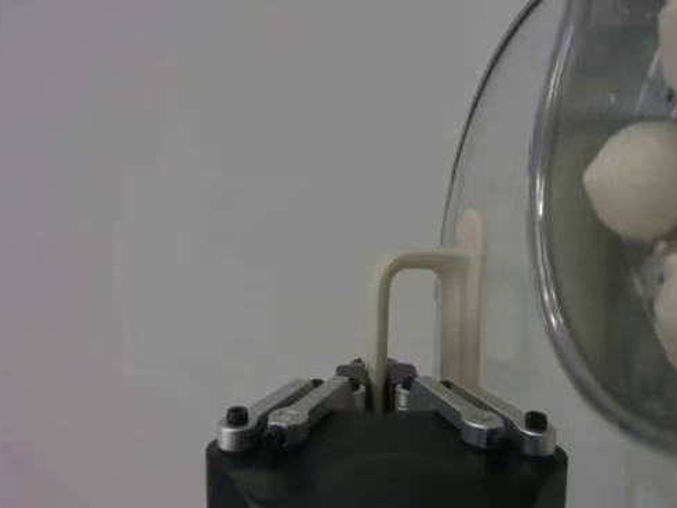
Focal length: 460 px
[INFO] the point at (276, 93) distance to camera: 54.3 centimetres
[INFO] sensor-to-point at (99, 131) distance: 56.4 centimetres
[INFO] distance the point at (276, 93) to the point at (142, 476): 49.0 centimetres
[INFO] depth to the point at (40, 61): 57.2 centimetres
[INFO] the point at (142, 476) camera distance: 55.7 centimetres
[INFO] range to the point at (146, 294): 55.9 centimetres
